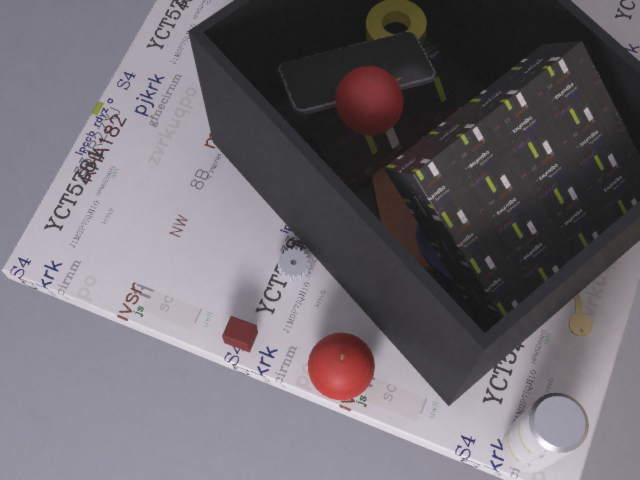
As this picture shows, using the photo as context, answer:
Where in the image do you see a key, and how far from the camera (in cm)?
(580, 320), 98.0 cm

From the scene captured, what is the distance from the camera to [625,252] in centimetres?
100.9

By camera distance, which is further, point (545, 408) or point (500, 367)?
point (500, 367)

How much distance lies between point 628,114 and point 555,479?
1.209 feet

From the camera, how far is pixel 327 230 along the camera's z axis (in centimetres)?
90.2

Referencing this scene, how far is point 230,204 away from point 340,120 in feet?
0.534

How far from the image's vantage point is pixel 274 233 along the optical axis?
1.021 meters

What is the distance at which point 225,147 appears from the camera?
1029 millimetres

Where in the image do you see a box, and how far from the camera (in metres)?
(521, 177), 0.832 metres

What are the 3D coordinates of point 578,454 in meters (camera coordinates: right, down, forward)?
(0.262, 0.217, 0.931)

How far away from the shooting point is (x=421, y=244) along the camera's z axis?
3.124 ft

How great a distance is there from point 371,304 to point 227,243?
0.183 metres

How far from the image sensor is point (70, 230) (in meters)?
1.022

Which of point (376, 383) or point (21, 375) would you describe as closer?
point (376, 383)

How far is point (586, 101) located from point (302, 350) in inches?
14.98

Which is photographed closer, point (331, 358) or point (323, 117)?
point (331, 358)

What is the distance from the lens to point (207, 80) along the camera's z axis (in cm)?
91.3

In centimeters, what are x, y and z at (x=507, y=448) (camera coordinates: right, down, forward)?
(18.5, 20.6, 90.7)

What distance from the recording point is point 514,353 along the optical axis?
0.970 meters
